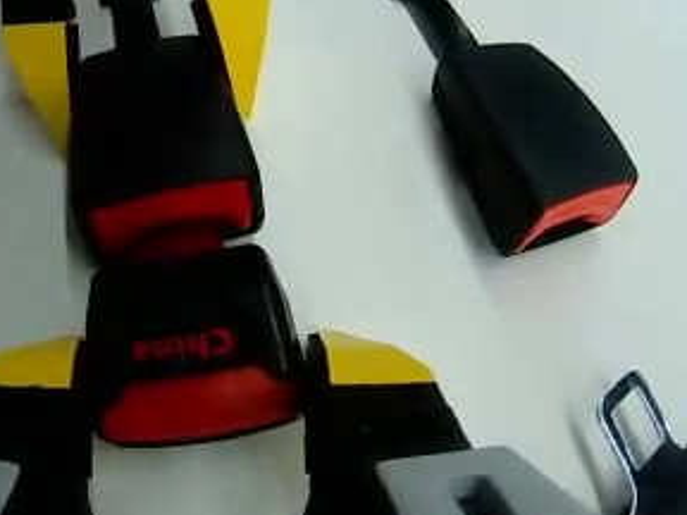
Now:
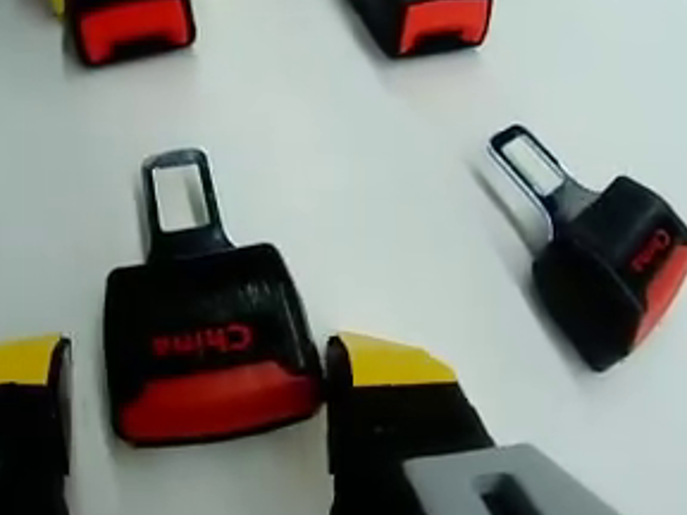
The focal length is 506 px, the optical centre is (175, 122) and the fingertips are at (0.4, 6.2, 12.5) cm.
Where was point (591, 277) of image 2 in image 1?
out of view
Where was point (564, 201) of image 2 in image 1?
[656, 467]
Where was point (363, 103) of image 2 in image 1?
[464, 311]
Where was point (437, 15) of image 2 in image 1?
[573, 210]
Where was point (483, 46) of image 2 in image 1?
[606, 224]
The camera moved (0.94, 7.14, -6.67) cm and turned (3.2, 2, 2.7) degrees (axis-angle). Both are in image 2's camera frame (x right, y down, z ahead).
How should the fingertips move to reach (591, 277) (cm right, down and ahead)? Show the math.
Same point in image 1: out of view, so can't triangulate
Depth by eye ≈ 10.7 cm
Right of the camera ≈ 12.4 cm
Down from the camera ≈ 4.6 cm
Offset = (right, down, depth) - fingertips = (12.4, 4.6, 10.7) - (0.4, 6.2, 12.5) = (12.0, -1.6, -1.8) cm
Would the fingertips close on that exact spot? no
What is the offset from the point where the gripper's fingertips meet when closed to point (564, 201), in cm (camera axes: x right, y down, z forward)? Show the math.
Same point in image 1: (656, 467)
Lens distortion: too large to triangulate
Depth by eye ≈ 13.6 cm
Right of the camera ≈ 13.5 cm
Down from the camera ≈ 2.7 cm
Offset = (right, down, depth) - fingertips = (13.5, 2.7, 13.6) - (0.4, 6.2, 12.5) = (13.1, -3.5, 1.1) cm
Would the fingertips close on that exact spot? no
